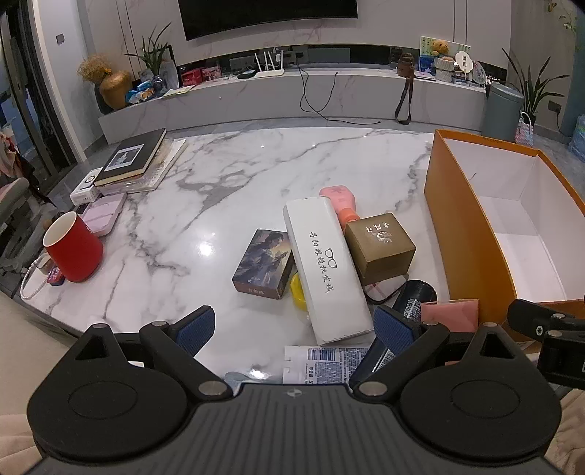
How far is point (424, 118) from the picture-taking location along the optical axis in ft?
4.55

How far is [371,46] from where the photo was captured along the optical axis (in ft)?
4.20

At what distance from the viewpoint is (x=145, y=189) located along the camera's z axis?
0.48 m

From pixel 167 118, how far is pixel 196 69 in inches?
14.65

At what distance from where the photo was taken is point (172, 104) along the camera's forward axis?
56.04 inches

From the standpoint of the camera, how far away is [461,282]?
0.26m

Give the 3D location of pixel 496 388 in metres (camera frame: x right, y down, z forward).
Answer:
(0.052, 0.037, 0.048)

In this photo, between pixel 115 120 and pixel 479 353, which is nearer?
pixel 479 353

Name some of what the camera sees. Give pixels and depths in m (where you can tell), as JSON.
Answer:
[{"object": "small square box", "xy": [380, 243], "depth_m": 0.279}, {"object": "mug", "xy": [73, 249], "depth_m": 0.317}, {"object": "card box", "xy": [264, 263], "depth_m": 0.320}, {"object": "open shoebox", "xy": [461, 208], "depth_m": 0.264}, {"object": "table", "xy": [219, 175], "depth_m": 0.497}, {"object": "glasses case", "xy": [324, 270]}]

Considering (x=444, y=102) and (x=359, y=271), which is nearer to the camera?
(x=359, y=271)

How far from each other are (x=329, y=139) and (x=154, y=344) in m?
0.56

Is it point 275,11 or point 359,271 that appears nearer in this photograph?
point 359,271

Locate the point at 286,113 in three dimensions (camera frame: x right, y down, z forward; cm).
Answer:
(-4.1, -73.6, 142.7)

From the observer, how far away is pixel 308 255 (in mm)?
289

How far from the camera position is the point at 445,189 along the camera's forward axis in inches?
12.29

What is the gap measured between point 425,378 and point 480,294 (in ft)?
0.67

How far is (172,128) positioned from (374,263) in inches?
68.44

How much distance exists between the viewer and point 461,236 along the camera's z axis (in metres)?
0.26
